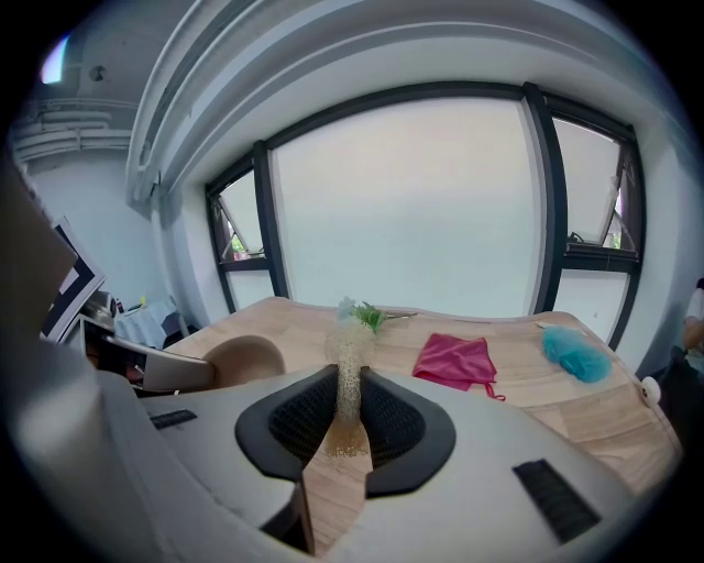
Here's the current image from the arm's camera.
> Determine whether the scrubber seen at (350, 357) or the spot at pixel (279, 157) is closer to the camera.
scrubber seen at (350, 357)
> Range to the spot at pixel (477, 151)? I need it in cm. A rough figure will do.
55
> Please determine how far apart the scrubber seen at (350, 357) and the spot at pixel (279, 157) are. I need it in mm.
1316
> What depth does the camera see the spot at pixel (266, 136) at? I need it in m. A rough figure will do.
0.83
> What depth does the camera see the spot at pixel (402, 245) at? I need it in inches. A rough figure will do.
32
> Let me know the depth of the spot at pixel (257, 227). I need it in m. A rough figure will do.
1.27
